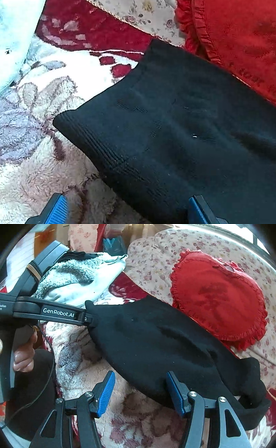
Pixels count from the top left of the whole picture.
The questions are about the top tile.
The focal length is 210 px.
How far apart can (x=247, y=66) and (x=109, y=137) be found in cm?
31.7

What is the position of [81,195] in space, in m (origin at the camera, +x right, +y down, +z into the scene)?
(-0.045, 0.065, 0.153)

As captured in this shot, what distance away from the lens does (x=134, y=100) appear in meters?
0.212

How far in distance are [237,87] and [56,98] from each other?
24.0 centimetres

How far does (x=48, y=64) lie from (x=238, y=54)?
12.38 inches

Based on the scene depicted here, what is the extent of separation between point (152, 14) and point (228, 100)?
0.948ft

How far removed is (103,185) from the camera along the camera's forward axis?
0.160 metres

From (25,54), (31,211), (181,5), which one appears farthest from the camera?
(181,5)

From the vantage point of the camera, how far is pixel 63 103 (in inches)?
8.23

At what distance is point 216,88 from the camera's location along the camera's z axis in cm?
26.4

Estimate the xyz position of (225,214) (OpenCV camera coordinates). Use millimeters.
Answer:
(73, 79, 143)

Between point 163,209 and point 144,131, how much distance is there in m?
0.075

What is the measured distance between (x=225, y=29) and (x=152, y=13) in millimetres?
178

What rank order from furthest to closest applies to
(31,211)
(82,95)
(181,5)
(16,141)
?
1. (181,5)
2. (82,95)
3. (16,141)
4. (31,211)

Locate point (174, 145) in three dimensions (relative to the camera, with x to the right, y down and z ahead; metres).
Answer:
(0.032, 0.029, 0.180)

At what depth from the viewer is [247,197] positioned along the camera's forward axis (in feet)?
0.516

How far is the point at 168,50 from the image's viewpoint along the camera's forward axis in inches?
11.63

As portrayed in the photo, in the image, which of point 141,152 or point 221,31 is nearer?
point 141,152

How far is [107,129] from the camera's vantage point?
16.0cm

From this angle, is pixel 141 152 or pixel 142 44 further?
pixel 142 44

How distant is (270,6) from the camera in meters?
0.274

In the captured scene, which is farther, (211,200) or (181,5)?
(181,5)

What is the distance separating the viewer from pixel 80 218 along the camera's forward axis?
0.141 metres
